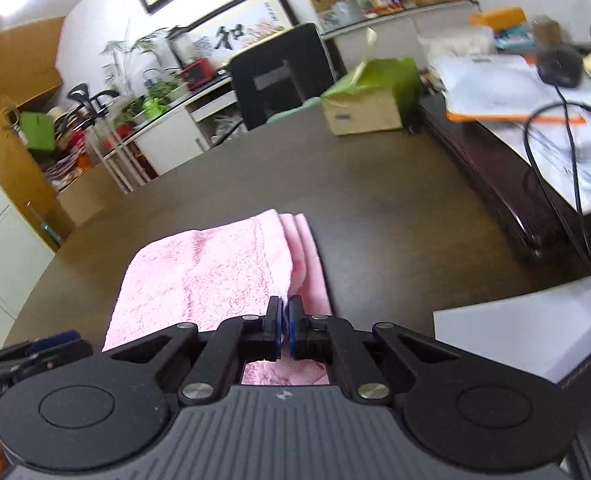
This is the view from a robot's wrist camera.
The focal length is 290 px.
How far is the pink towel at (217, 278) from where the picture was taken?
Around 0.19 m.
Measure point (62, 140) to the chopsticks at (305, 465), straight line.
Not in view.
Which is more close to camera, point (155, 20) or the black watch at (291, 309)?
Not found.
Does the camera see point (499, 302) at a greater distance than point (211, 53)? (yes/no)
No.
